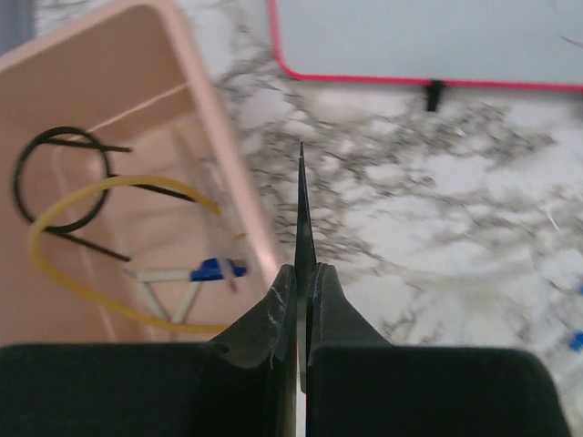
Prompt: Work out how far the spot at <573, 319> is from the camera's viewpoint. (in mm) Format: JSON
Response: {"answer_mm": 333}

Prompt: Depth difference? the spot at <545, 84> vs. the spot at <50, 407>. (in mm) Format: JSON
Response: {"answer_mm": 299}

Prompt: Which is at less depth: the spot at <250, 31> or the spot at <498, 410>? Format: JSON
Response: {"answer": "spot at <498, 410>"}

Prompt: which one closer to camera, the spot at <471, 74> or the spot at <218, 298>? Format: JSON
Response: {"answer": "spot at <471, 74>"}

